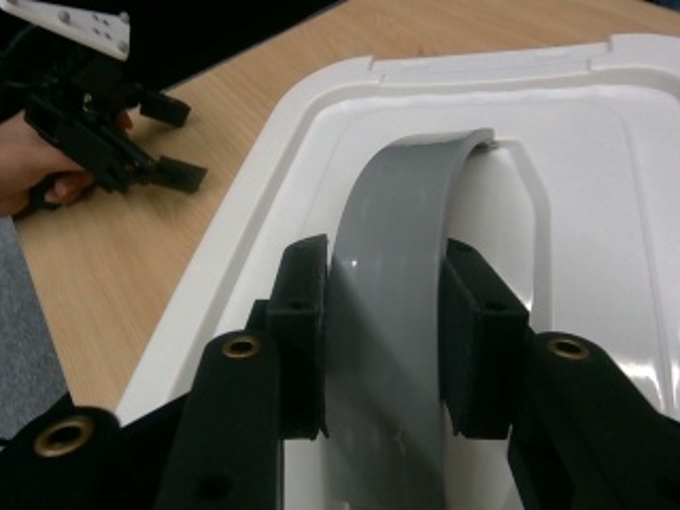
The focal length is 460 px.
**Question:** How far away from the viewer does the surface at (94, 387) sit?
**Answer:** 0.286 metres

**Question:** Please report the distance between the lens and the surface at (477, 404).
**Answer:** 0.074 metres

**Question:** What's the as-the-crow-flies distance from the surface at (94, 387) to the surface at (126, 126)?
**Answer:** 0.223 metres

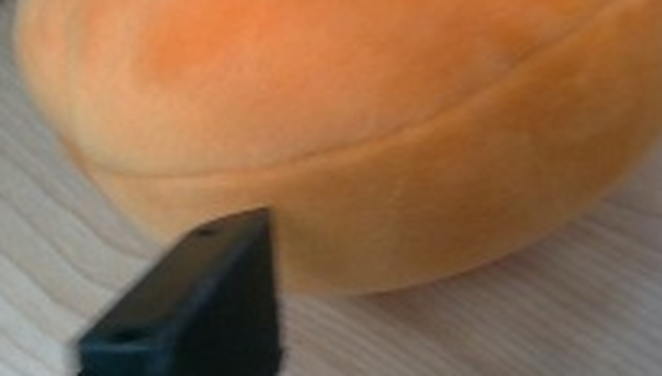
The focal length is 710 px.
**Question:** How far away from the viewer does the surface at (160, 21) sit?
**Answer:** 0.110 metres

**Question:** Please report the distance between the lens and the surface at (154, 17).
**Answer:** 0.110 metres

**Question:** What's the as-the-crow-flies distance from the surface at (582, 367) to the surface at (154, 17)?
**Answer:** 0.112 metres

